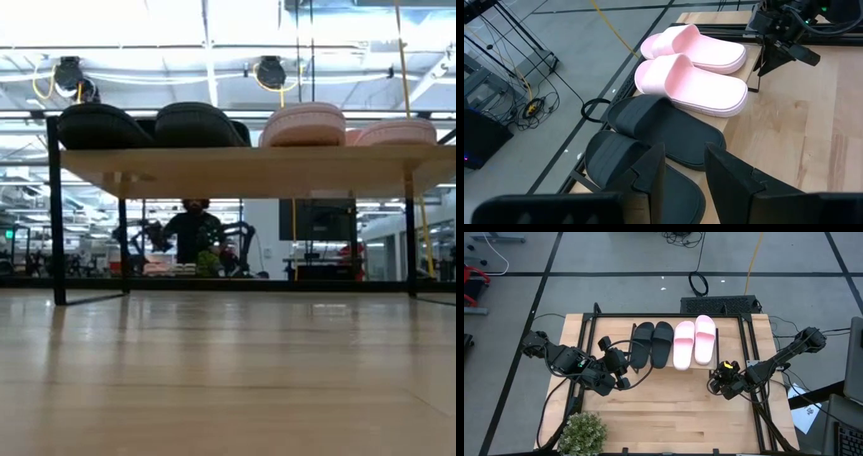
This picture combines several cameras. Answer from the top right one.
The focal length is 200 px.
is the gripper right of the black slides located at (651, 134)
Yes.
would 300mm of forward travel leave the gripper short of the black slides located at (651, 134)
No.
